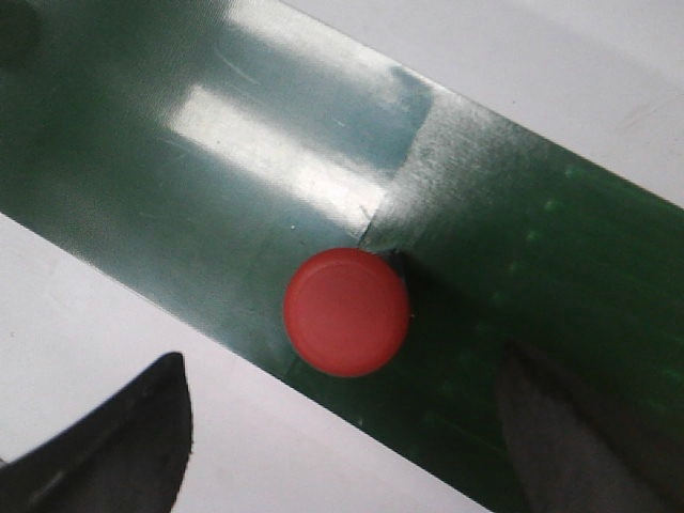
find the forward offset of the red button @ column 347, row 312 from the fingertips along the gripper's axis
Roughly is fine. 1 cm
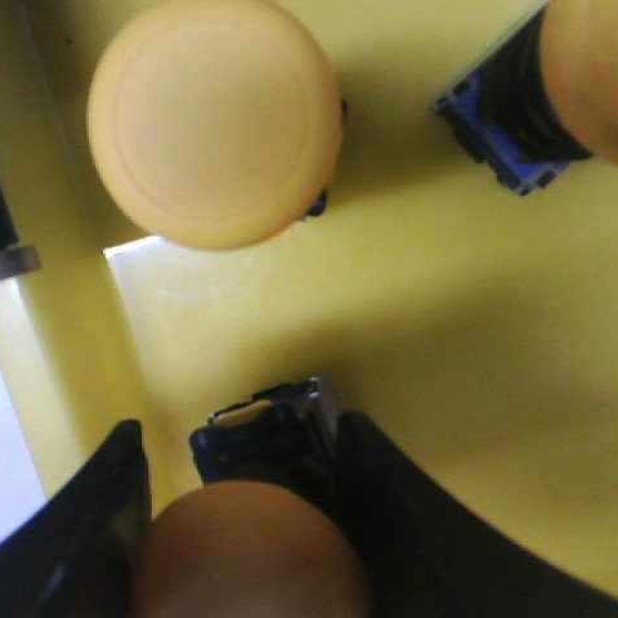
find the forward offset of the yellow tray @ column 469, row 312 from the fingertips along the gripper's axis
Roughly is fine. 6 cm
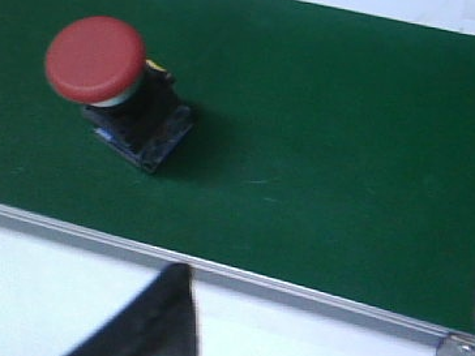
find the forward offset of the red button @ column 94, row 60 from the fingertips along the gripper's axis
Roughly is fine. 14 cm
